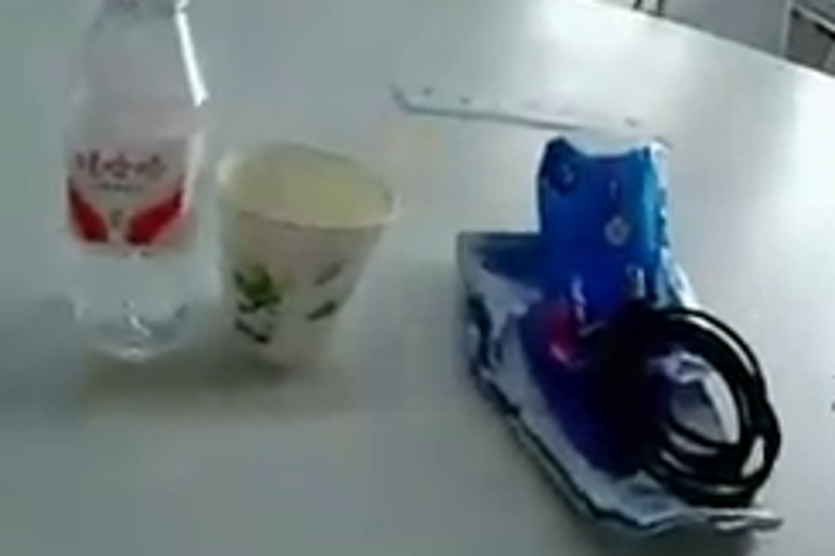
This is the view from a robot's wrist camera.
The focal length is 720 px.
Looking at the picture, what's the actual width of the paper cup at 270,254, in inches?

2.3 in.

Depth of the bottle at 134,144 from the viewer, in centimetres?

22.8 cm.

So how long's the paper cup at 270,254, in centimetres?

9.5 cm.

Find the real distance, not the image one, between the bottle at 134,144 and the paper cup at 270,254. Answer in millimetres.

69 mm.

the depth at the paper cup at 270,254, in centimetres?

27.3 cm.

